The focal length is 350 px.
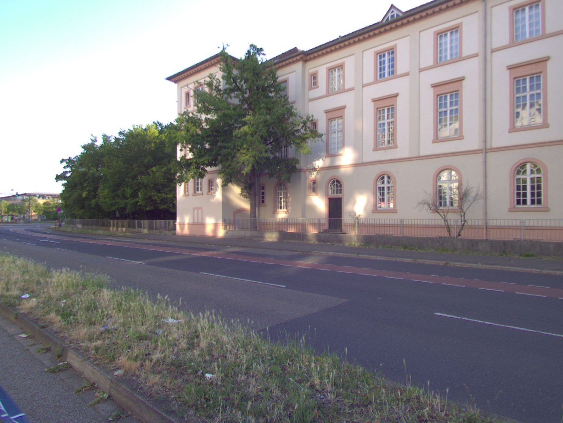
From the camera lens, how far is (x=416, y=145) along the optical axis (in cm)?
2042

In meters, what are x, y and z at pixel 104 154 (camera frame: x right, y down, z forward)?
(-18.49, -5.74, 35.89)

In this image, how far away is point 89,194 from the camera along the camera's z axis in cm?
3737

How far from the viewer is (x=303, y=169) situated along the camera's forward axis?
25.3 metres

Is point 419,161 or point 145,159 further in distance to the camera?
point 145,159

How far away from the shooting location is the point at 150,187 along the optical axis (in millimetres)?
31835

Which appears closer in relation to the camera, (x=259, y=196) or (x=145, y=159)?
(x=259, y=196)

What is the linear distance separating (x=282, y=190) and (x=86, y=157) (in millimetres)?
23688

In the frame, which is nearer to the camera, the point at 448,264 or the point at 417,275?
the point at 417,275

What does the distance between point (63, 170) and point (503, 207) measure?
45.5 metres

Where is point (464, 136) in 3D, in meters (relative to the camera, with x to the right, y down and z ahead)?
(9.61, -3.83, 18.89)

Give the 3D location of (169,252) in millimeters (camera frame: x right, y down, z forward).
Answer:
(-5141, 1833, 15885)

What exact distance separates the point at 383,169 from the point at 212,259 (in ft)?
42.8

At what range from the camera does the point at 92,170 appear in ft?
123

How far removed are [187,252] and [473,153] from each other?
15225mm

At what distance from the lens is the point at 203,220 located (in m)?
26.4

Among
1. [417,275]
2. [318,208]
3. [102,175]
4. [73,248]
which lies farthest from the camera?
[102,175]

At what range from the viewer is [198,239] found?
83.4 feet

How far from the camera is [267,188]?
27221 mm

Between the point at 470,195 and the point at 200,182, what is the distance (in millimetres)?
18119

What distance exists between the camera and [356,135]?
2284 centimetres

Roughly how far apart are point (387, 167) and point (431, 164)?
253cm

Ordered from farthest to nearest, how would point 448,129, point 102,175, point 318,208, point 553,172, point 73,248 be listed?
point 102,175, point 318,208, point 448,129, point 73,248, point 553,172
